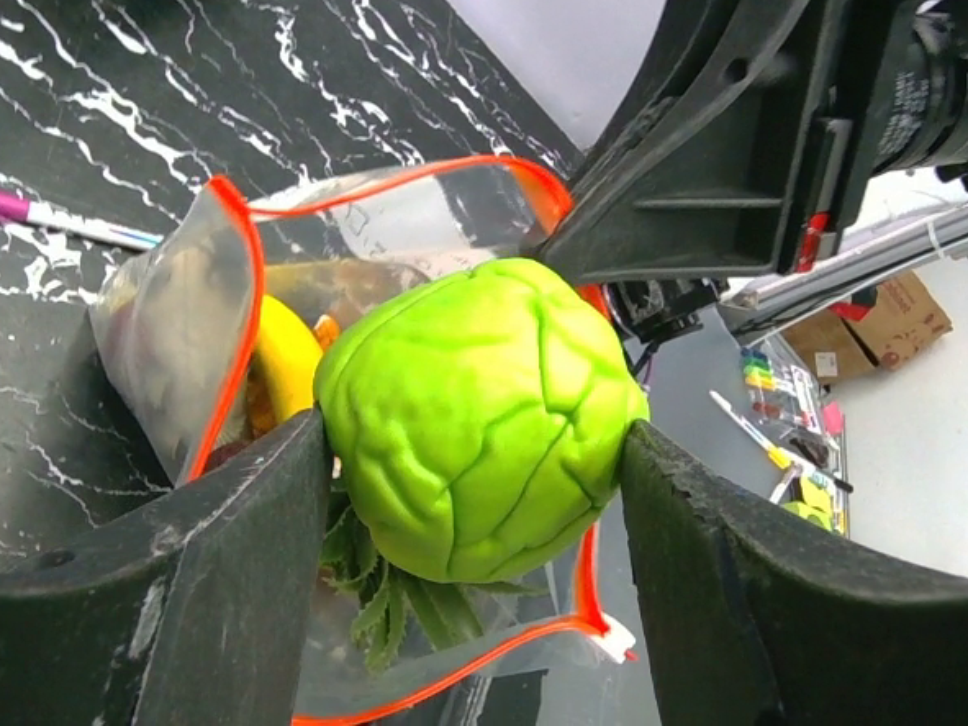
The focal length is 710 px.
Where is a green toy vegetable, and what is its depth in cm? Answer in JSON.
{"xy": [474, 433], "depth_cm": 12.5}
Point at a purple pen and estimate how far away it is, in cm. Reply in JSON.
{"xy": [13, 210], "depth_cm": 35.3}
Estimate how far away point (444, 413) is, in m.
0.13
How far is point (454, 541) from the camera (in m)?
0.13
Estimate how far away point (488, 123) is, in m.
0.69
